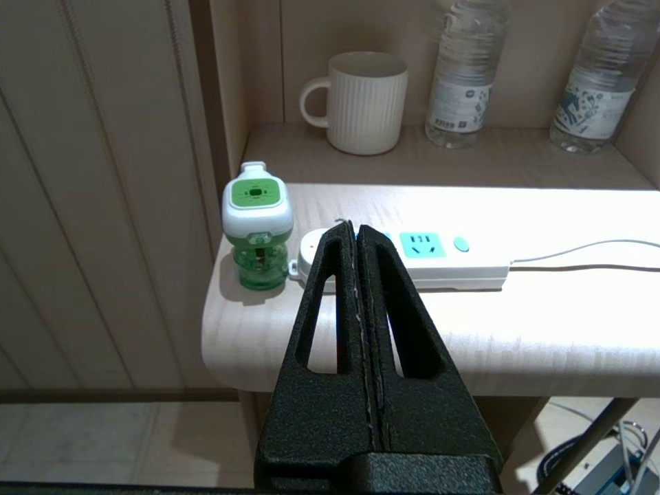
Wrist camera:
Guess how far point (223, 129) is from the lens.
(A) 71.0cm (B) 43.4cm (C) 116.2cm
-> B
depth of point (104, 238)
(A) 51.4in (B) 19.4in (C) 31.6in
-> C
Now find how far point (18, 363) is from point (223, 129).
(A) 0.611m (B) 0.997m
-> B
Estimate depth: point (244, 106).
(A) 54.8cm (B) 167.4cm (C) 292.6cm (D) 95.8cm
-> A
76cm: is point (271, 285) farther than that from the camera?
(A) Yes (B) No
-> B
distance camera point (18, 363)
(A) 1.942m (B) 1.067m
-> B
